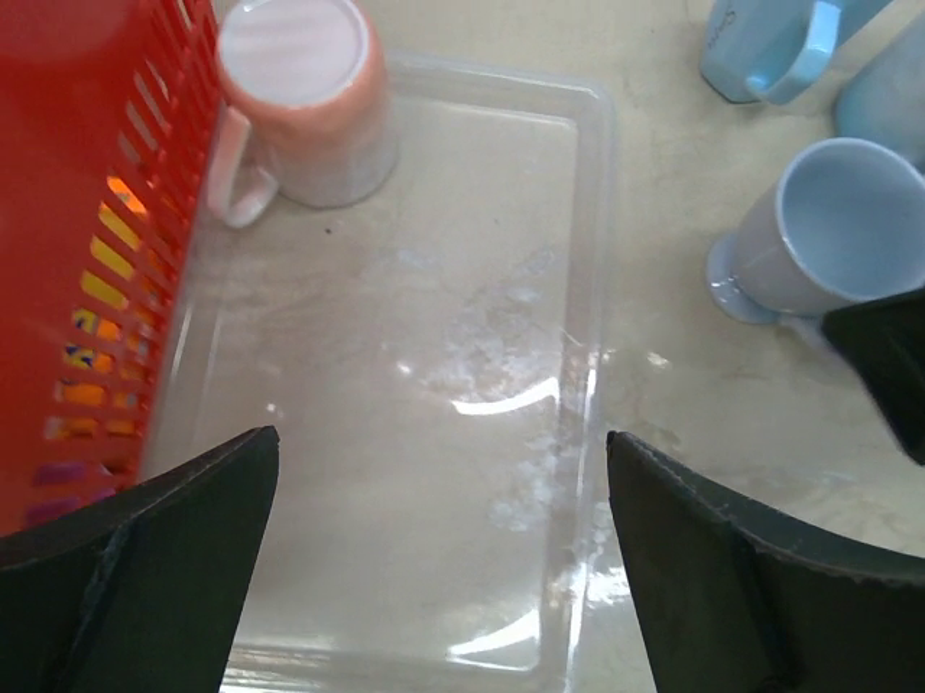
Operator: Should the camera pan left to bring the red basket near (107, 80) to the centre of the shot?
Robot: yes
Operator: If you were moving the red basket near (107, 80) instead, would you move it left or right, as the camera sees it, to put it dead centre?
Robot: right
